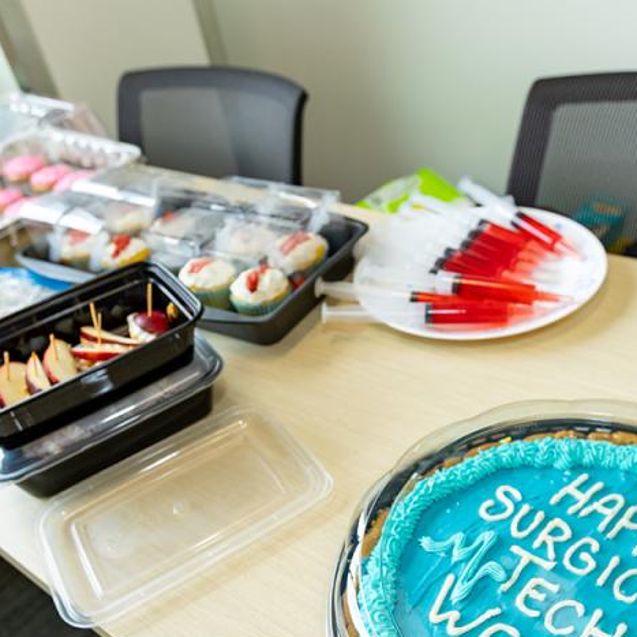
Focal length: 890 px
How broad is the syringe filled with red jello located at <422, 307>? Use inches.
1.0
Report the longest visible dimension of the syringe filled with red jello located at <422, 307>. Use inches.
6.9
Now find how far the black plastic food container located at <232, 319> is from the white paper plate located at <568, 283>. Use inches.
10.7
